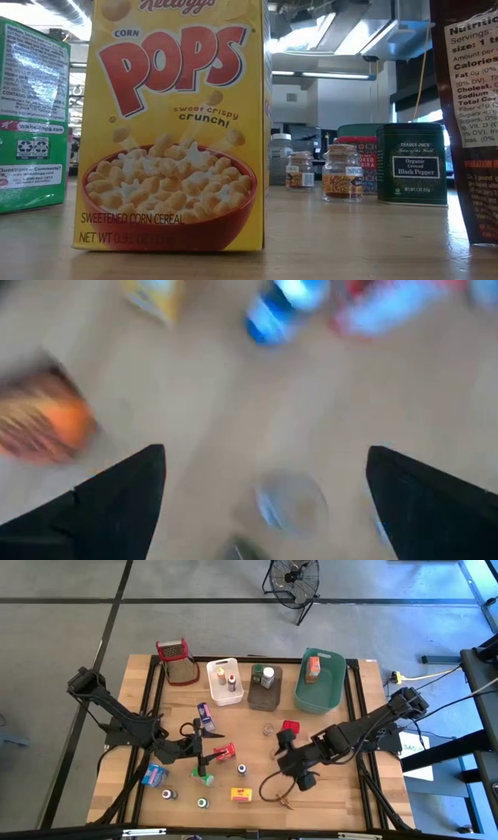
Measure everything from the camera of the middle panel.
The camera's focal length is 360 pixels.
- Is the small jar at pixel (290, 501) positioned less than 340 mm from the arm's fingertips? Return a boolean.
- True
